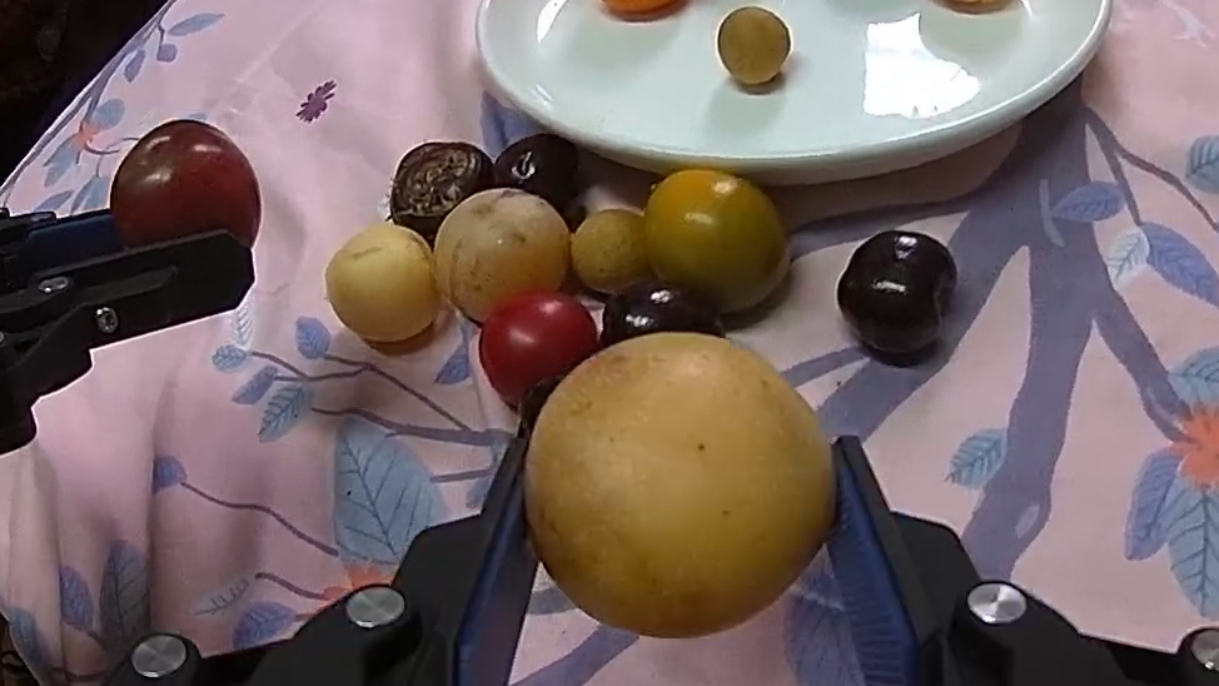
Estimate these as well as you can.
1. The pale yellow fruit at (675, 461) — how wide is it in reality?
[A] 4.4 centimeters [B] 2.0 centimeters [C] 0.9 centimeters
A
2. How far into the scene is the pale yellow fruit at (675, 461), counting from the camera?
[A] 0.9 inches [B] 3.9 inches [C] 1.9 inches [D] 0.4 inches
B
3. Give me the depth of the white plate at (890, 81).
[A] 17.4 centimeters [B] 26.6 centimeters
B
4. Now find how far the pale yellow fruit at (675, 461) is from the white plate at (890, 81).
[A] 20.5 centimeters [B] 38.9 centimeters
A
